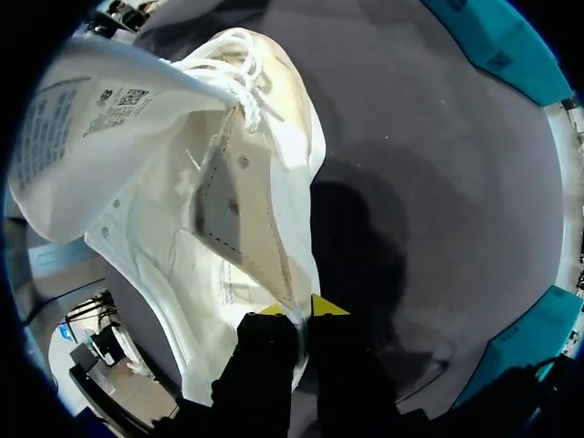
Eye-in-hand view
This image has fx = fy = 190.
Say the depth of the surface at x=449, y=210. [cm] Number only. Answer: 14.1
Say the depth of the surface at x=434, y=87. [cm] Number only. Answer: 12.7
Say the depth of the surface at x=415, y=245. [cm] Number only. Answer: 14.7
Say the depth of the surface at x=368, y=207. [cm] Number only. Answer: 14.9
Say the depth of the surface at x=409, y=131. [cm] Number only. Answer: 13.8
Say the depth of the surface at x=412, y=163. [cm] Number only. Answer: 14.1
